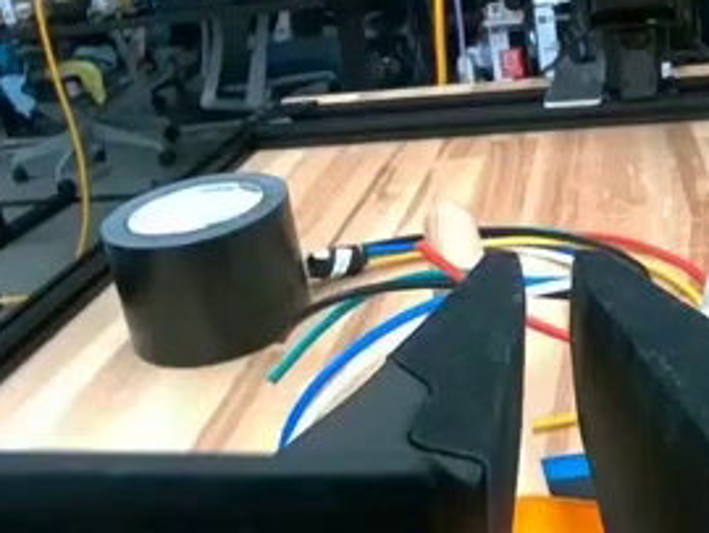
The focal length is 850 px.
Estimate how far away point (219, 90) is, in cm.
314.6
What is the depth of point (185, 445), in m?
0.401
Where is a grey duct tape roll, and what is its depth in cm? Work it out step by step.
Location: (200, 237)
Edge pixels: (119, 292), (297, 247)
Apparent size = sqrt((297 - 119)**2 + (292 - 247)**2) = 184 px
Real size ~ 9.9 cm
Distance from the camera = focal length * real size / apparent size = 850 * 9.9 / 184 = 45.7 cm
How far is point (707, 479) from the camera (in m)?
0.065
